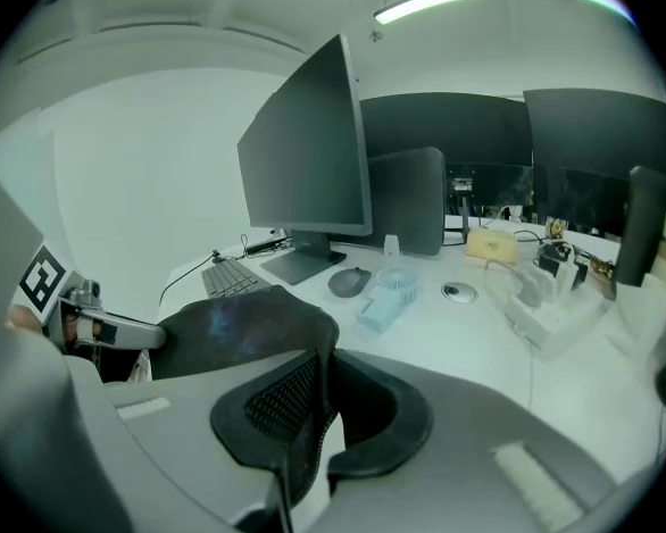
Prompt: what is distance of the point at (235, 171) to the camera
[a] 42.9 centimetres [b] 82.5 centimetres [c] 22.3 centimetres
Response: b

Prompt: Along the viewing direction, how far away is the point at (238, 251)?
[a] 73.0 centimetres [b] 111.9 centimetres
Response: a

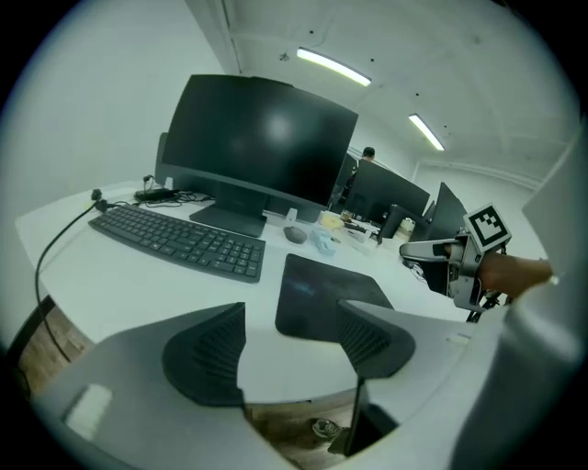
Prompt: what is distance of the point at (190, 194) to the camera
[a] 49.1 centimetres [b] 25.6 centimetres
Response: a

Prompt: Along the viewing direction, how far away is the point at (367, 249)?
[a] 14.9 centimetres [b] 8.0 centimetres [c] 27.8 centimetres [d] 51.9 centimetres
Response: d

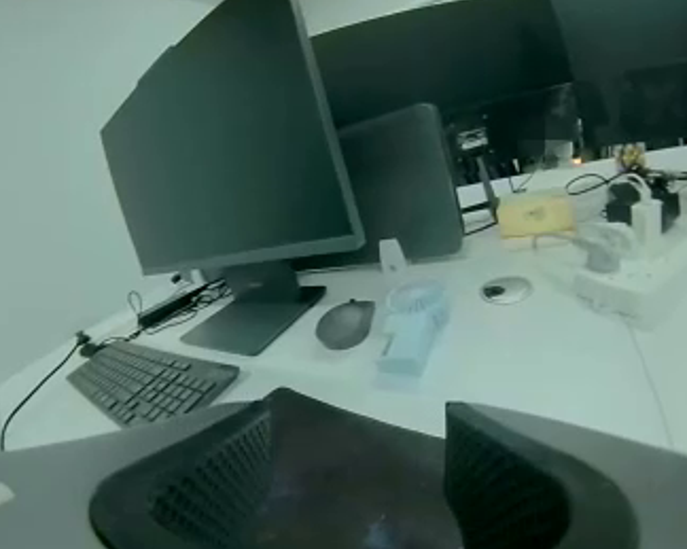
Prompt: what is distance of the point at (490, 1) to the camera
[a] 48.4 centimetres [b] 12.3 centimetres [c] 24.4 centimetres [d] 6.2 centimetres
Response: a

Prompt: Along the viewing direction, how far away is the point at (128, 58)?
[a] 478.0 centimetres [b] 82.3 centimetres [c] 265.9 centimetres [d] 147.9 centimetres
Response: d

